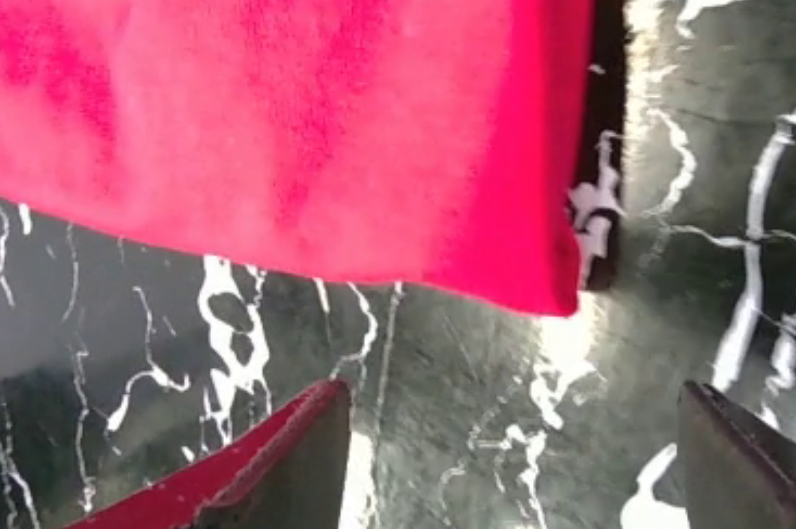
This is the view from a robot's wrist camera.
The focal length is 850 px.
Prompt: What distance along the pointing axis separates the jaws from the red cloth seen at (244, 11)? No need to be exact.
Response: about 7cm

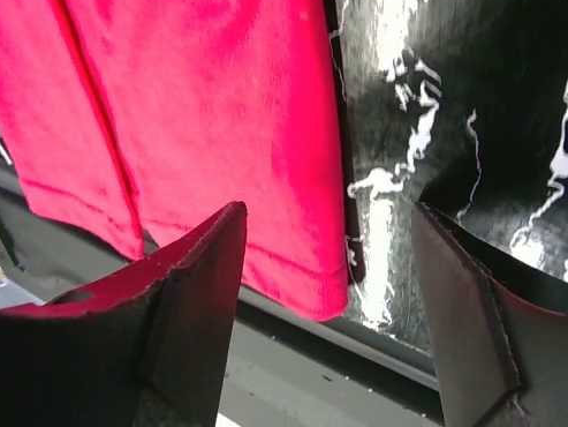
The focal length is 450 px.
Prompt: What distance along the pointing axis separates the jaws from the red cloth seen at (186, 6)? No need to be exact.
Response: about 6cm

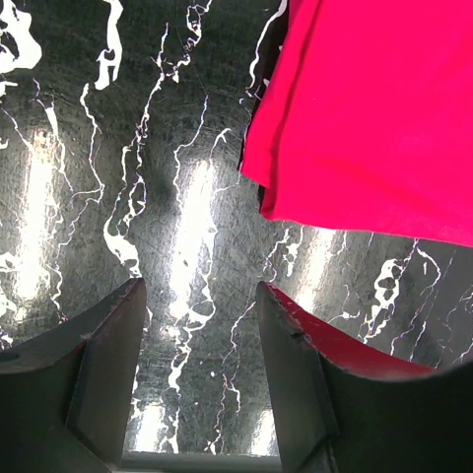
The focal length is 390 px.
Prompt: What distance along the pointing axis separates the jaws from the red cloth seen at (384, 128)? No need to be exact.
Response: about 15cm

